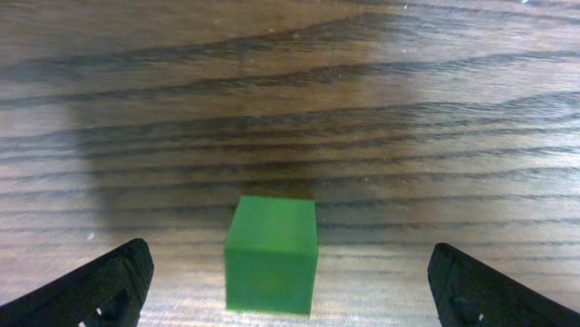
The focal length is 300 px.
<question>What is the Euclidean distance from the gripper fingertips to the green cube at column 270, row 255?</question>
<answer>~2.2 cm.</answer>
